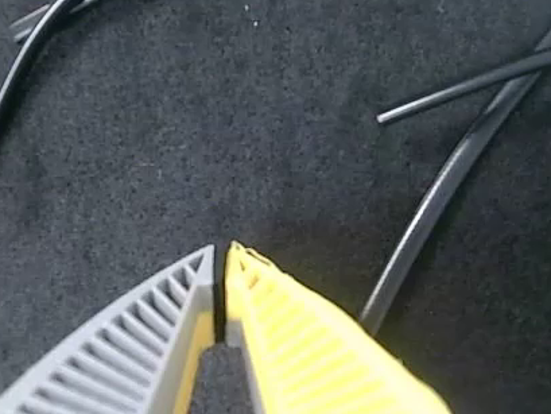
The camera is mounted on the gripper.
The distance from the camera to the spot at pixel (513,375) is 12.8 cm.
The distance from the camera to the spot at pixel (449,380) is 13.0 cm.
The distance from the camera to the spot at pixel (80,93) is 14.4 cm.
The distance from the camera to the spot at pixel (520,91) is 12.5 cm.
The distance from the camera to the spot at pixel (454,86) is 12.7 cm.
The distance from the camera to the spot at pixel (72,266) is 14.5 cm.
